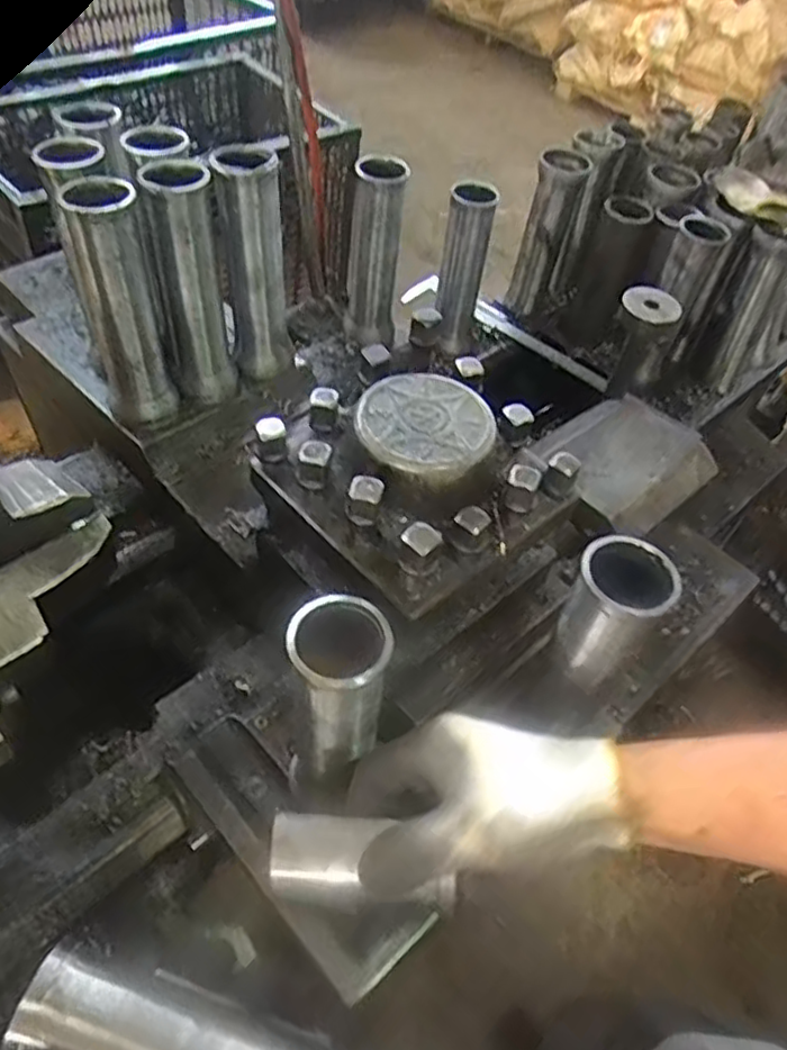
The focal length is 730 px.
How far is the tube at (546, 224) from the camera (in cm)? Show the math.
Endpoints: (569, 148), (525, 322)
True span ~ 21.7 cm
Apparent span = sqrt((569 - 525)**2 + (322 - 148)**2) = 179 px
Distance = focal length * true span / apparent span = 730 * 21.7 / 179 = 88.5 cm
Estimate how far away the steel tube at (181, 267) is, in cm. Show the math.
Endpoints: (170, 159), (203, 406)
True span ~ 20.6 cm
Apparent span = sqrt((203 - 170)**2 + (406 - 159)**2) = 249 px
Distance = focal length * true span / apparent span = 730 * 20.6 / 249 = 60.4 cm
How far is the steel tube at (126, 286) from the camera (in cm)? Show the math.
Endpoints: (91, 176), (155, 423)
True span ~ 19.9 cm
Apparent span = sqrt((155 - 91)**2 + (423 - 176)**2) = 255 px
Distance = focal length * true span / apparent span = 730 * 19.9 / 255 = 57.0 cm
